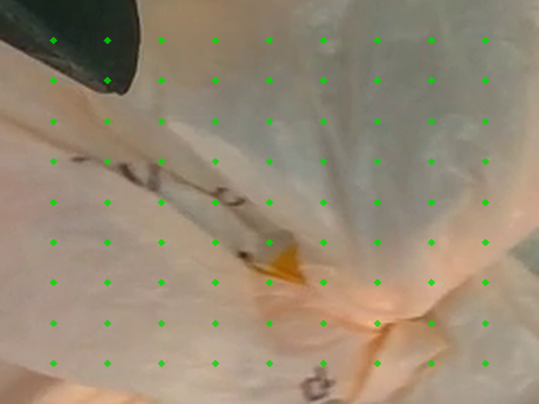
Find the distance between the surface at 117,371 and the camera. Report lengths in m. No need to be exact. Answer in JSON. {"estimate_m": 0.21}
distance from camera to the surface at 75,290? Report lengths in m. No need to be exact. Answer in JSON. {"estimate_m": 0.21}
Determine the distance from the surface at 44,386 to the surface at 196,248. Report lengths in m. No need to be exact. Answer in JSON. {"estimate_m": 0.05}
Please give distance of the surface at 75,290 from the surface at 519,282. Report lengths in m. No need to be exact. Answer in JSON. {"estimate_m": 0.11}
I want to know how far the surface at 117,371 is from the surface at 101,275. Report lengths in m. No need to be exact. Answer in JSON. {"estimate_m": 0.02}
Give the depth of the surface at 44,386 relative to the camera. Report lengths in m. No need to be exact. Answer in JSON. {"estimate_m": 0.23}
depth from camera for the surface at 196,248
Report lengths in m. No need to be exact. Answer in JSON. {"estimate_m": 0.21}
